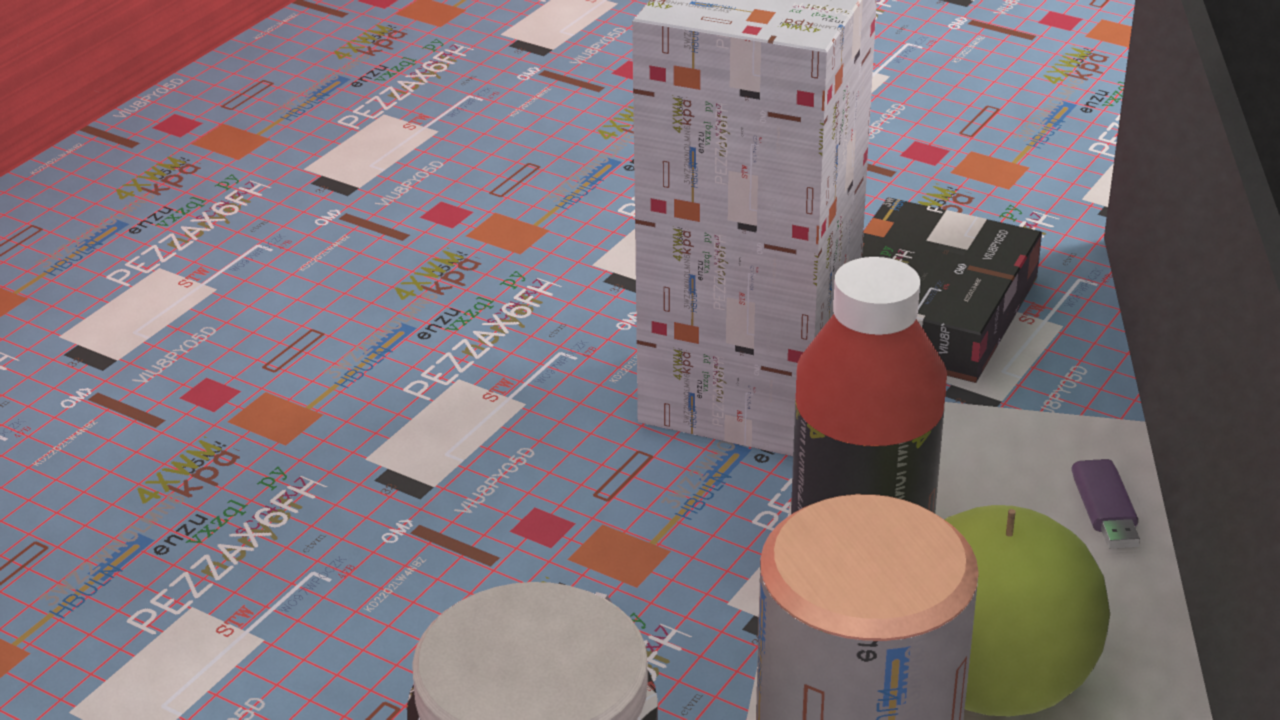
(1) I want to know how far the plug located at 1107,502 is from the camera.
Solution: 0.862 metres
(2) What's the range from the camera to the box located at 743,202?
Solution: 0.839 metres
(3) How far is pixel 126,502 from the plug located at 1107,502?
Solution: 0.393 metres
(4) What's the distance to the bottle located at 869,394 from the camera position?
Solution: 0.771 metres
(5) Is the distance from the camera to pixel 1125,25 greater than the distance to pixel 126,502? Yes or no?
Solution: yes
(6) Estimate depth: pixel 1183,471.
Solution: 0.835 metres
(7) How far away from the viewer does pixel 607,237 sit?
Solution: 1.044 metres
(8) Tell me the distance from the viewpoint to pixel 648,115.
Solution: 0.833 metres
